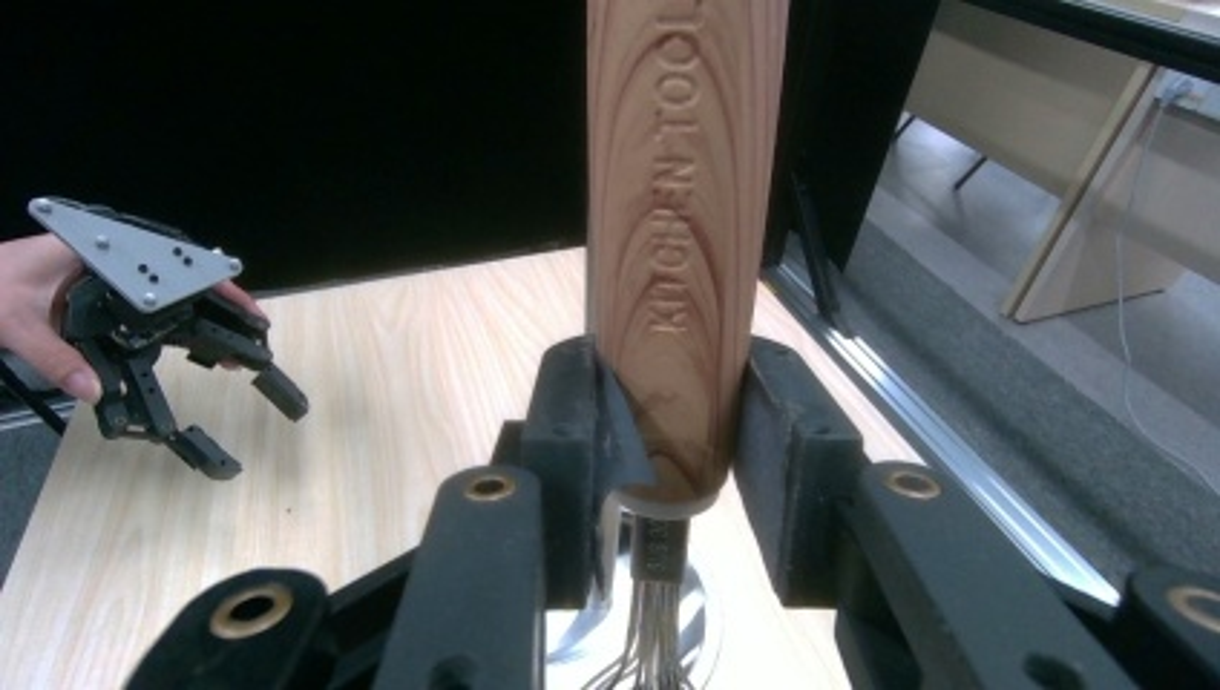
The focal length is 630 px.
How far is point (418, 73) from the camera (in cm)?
82.4
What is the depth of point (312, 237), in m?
0.919
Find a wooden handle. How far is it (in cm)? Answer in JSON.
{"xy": [683, 53], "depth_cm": 7.5}
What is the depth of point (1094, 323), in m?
1.499
